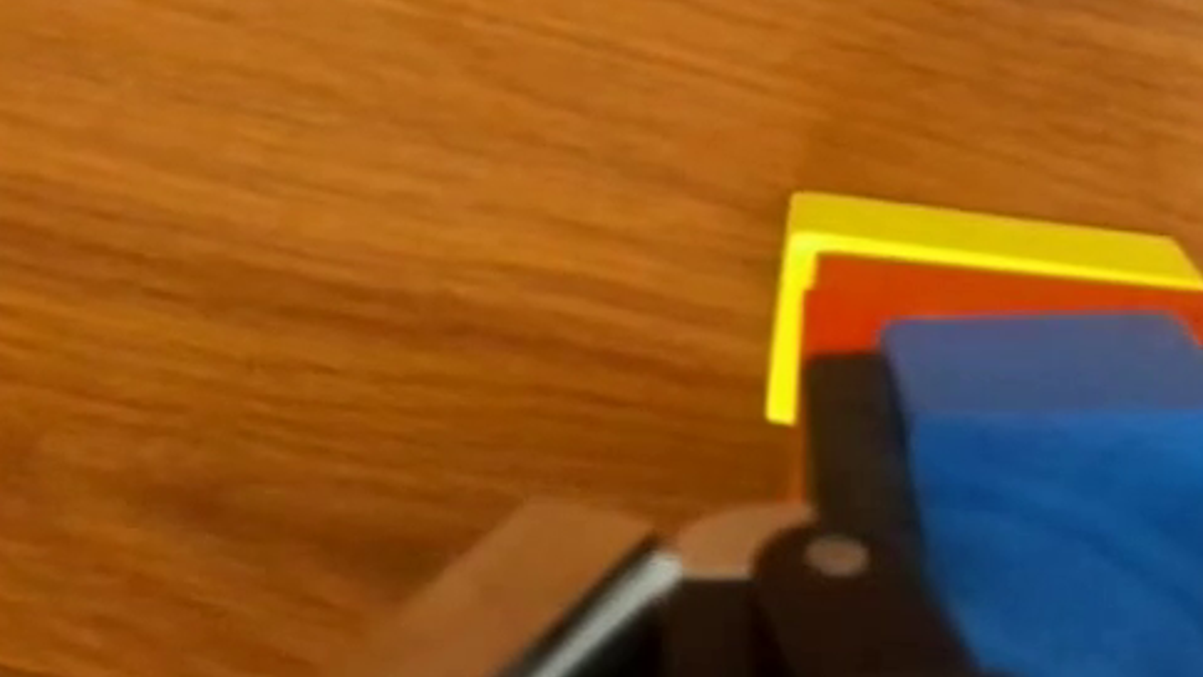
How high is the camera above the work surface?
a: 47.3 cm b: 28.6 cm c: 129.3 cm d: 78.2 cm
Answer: b: 28.6 cm
